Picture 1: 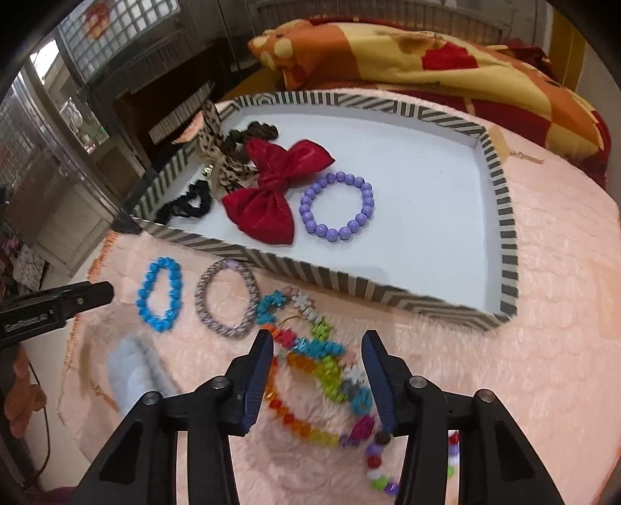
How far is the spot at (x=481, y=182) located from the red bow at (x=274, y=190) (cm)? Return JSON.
{"result_cm": 20.2}

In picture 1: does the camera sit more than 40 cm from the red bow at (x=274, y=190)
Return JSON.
{"result": false}

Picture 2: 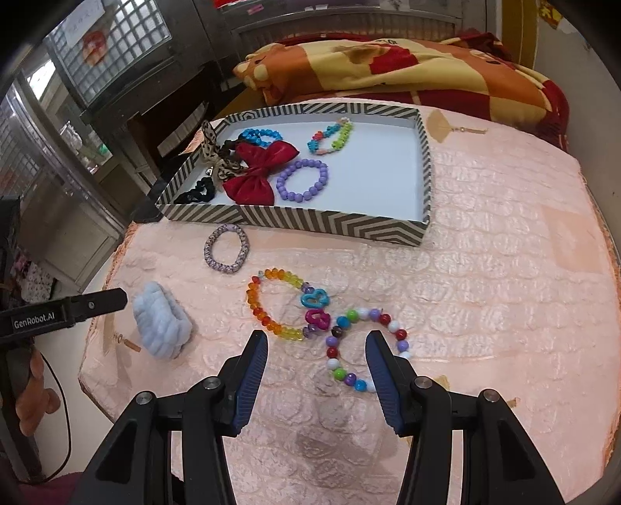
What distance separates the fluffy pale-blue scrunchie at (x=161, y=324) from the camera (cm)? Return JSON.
{"result_cm": 17.7}

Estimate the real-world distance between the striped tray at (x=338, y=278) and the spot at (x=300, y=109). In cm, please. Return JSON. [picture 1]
{"result_cm": 24.7}

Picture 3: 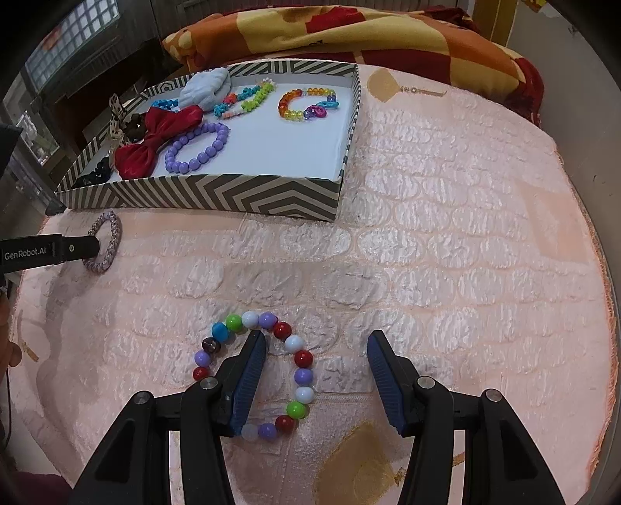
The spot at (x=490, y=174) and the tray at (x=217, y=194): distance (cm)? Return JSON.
{"result_cm": 24.2}

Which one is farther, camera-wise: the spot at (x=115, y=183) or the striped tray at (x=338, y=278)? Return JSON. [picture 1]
{"result": "spot at (x=115, y=183)"}

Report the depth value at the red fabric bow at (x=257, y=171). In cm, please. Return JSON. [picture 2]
{"result_cm": 26.1}

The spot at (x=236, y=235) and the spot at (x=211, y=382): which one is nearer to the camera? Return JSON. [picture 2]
{"result": "spot at (x=211, y=382)"}

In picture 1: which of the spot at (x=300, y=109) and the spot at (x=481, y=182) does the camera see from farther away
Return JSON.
{"result": "spot at (x=300, y=109)"}

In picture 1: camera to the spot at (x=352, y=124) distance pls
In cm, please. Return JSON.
{"result_cm": 24.0}

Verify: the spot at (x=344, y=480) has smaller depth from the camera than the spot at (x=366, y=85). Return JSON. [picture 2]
{"result": true}

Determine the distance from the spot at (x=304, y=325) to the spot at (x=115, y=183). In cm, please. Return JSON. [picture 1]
{"result_cm": 212.6}

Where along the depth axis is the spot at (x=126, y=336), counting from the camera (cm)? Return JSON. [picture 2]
{"result_cm": 21.6}

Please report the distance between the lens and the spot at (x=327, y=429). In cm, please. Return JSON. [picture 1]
{"result_cm": 12.5}

